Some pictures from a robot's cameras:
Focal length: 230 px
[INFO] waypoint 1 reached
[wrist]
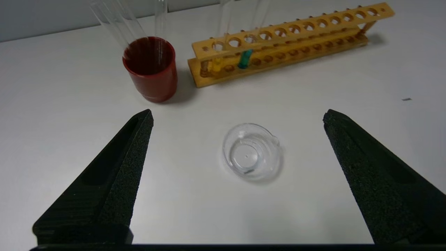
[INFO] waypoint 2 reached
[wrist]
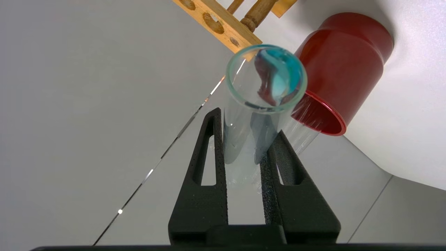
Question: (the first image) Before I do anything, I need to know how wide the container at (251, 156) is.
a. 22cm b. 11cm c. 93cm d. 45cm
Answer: b

